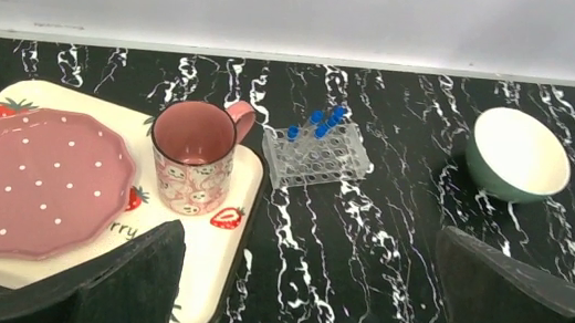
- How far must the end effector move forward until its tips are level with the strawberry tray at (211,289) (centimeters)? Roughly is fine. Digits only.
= 13
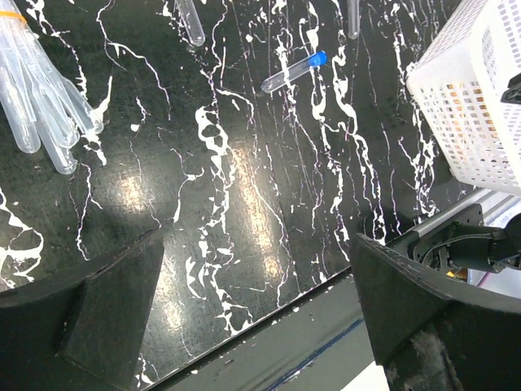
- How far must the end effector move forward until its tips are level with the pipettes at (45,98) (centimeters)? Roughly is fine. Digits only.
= 9
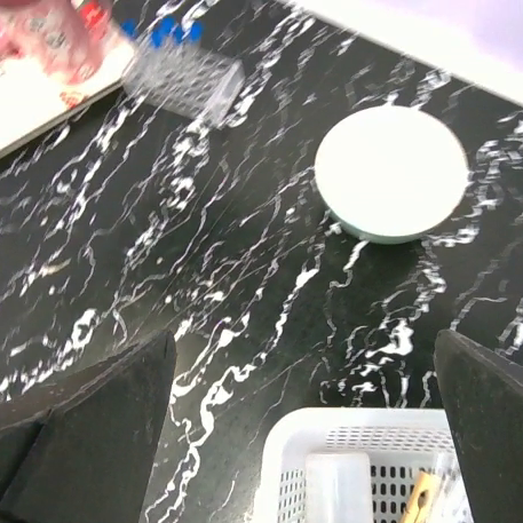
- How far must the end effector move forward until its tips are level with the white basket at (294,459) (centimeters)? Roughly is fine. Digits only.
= 5
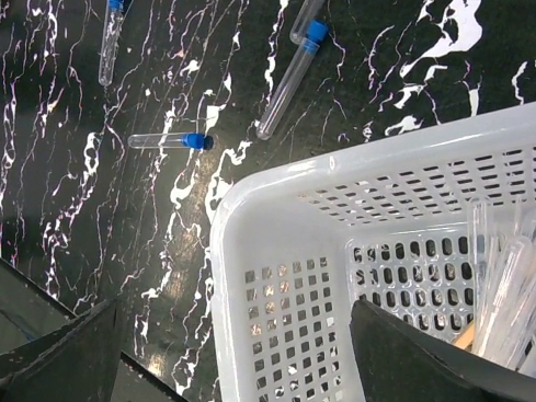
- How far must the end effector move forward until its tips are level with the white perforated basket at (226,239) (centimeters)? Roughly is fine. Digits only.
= 8
